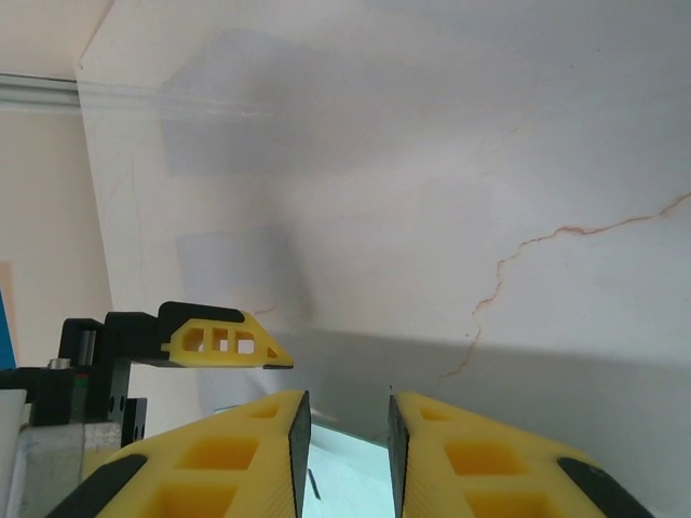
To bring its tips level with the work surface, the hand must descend 0.08 m.
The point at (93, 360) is 0.11 m above the work surface.
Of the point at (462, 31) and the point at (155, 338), the point at (155, 338) is higher.
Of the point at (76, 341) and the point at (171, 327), the point at (76, 341) is higher.
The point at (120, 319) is 0.09 m above the work surface.
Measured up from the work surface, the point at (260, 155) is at 0.00 m.
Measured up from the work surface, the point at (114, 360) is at 0.10 m.
